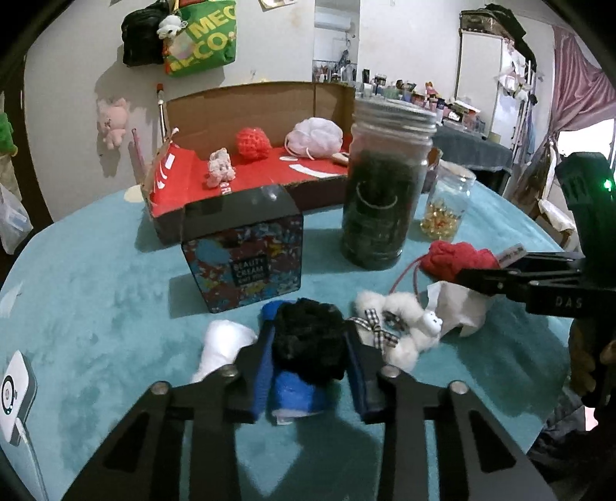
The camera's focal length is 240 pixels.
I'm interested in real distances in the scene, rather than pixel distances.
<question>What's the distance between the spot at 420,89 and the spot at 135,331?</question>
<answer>1.970 m.</answer>
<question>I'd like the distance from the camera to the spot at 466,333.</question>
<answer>0.129 m.</answer>
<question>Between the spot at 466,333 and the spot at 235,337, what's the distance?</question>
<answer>0.144 m.</answer>
